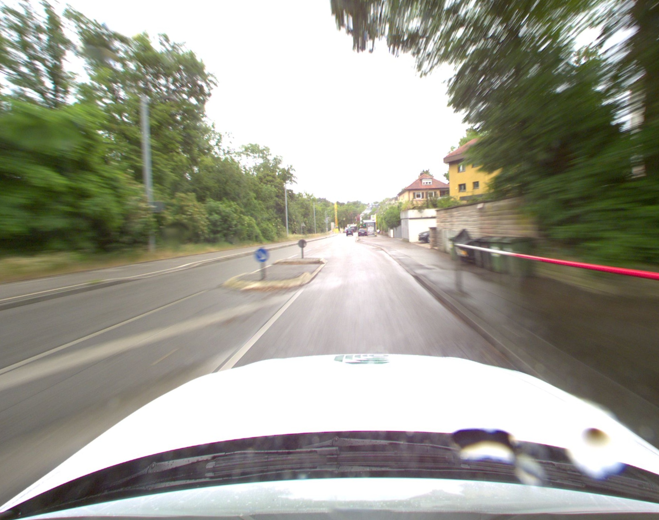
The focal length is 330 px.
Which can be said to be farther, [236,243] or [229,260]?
[236,243]

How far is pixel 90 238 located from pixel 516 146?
17412 mm

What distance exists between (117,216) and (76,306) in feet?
27.3

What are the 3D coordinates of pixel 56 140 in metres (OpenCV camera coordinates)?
(-9.81, -4.34, 12.63)

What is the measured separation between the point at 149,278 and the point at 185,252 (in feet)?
31.9

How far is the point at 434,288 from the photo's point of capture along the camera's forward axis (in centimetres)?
763

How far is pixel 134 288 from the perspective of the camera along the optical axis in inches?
382

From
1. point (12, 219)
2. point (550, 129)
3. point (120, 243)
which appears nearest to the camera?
point (550, 129)

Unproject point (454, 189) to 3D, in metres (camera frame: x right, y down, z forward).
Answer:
(16.61, -9.30, 42.25)

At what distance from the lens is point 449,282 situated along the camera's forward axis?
26.9ft

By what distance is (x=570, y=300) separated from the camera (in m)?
5.68

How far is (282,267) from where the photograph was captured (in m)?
13.4

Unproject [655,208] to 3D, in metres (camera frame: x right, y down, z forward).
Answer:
(5.50, -0.85, 5.14)

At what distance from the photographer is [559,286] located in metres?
6.89

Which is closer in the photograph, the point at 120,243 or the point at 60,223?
the point at 60,223

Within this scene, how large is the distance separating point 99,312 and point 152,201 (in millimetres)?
14082

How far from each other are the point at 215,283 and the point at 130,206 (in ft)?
30.6

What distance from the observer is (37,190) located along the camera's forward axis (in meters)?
12.6

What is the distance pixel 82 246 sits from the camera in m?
14.3

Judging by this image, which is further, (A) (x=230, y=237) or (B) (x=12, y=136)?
(A) (x=230, y=237)

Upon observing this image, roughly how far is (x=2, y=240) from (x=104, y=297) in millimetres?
7571

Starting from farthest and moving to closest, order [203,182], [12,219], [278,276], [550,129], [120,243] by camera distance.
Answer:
[203,182], [120,243], [12,219], [278,276], [550,129]

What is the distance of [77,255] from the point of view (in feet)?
45.2
